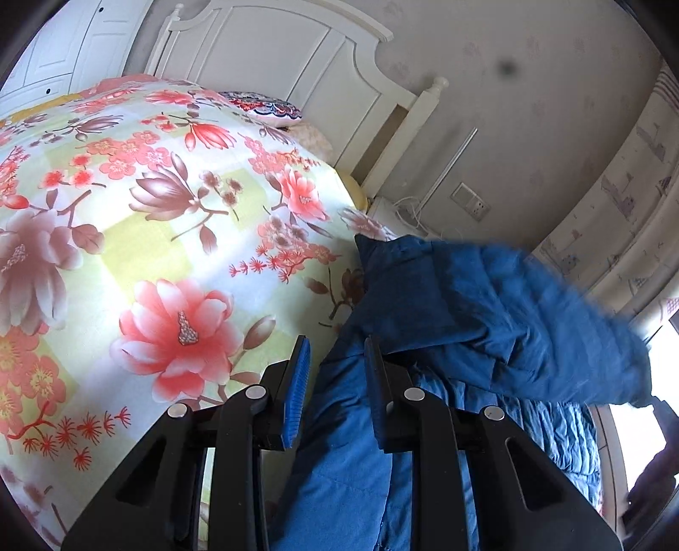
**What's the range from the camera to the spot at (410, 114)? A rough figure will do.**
78 cm

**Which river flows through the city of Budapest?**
The Danube flows through Budapest.

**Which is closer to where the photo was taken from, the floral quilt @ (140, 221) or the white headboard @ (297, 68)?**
the floral quilt

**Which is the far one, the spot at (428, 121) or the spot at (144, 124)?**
the spot at (428, 121)

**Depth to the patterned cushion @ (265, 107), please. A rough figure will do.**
63 cm

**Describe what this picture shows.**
A black two-fingered gripper is in front of blue padded fabric beside a bed with a flowery cover, in a room with pale walls and a curtain.

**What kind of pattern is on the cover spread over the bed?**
Large flowers and leaves

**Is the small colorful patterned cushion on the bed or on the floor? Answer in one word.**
Bed

